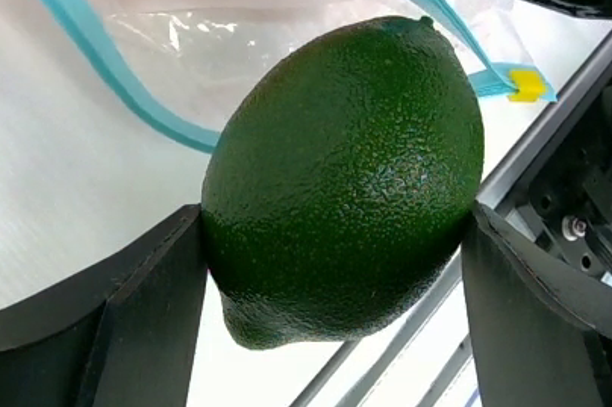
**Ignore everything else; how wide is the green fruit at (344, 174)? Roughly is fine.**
7cm.

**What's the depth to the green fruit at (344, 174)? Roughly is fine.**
12cm.

